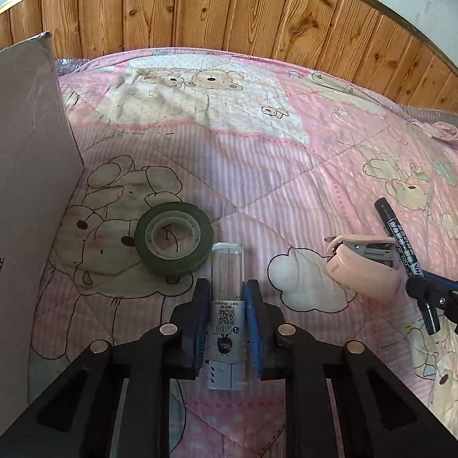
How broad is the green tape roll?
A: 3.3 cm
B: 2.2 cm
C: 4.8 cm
C
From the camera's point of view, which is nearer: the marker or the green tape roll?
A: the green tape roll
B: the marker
A
